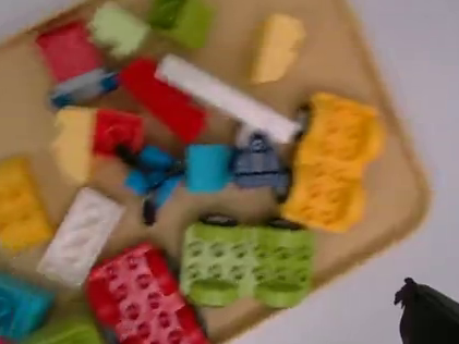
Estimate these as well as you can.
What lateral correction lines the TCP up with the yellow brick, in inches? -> 4.9 to the left
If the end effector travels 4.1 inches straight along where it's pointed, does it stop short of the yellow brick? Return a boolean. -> true
